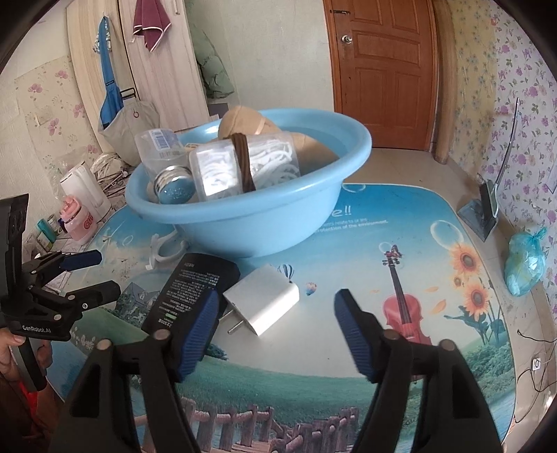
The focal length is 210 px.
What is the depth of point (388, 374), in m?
0.051
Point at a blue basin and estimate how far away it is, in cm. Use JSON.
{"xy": [278, 223], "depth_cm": 15.4}
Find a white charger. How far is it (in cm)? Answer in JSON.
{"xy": [268, 299], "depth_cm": 14.3}
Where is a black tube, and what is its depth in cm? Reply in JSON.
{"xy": [189, 289], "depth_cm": 15.9}
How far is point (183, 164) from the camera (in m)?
0.143
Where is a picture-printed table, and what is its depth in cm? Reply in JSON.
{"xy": [400, 223], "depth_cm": 21.1}
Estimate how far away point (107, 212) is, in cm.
59.0
